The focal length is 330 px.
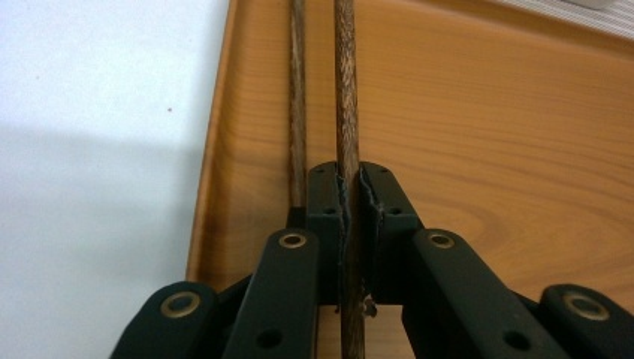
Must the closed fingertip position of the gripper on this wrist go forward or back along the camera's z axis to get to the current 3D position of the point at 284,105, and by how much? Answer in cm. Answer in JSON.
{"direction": "forward", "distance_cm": 1.9}

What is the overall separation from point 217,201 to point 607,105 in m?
0.238

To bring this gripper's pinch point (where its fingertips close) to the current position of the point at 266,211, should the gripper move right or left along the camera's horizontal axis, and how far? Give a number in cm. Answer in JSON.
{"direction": "left", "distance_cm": 2.7}

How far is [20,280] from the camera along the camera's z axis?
88 mm

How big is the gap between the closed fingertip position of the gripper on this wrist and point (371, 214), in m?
0.033

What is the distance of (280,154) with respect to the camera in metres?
0.123

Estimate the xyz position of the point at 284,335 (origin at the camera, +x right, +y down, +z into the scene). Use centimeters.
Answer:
(-0.5, 2.3, 4.8)

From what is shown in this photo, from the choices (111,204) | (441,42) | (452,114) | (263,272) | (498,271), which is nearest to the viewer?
(263,272)

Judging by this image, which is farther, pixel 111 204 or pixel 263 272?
pixel 111 204

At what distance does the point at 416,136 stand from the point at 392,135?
0.012 meters

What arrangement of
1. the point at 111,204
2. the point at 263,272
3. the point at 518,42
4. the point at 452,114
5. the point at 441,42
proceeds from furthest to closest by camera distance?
1. the point at 518,42
2. the point at 441,42
3. the point at 452,114
4. the point at 111,204
5. the point at 263,272

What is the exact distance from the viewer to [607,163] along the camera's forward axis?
6.85 inches

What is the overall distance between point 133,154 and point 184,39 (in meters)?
0.059

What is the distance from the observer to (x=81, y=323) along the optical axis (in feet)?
0.286

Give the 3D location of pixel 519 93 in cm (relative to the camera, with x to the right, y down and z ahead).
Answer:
(11.3, -4.9, 18.0)

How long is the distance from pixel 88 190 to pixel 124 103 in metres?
0.035

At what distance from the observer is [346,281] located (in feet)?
0.278

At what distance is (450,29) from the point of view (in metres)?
0.189

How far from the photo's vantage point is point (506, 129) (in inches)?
6.47

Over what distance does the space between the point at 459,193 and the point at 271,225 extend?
8.2 centimetres

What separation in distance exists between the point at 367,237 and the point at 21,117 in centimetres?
11.9

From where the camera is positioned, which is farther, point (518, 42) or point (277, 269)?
point (518, 42)

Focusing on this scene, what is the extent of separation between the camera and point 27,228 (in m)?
0.094

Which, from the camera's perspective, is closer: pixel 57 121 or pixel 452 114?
pixel 57 121

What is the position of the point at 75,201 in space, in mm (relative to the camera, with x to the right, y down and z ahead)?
(-75, 7, 100)

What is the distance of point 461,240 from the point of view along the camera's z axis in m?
0.071

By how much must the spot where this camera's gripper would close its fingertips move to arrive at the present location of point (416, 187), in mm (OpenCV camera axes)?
(31, -4, 20)
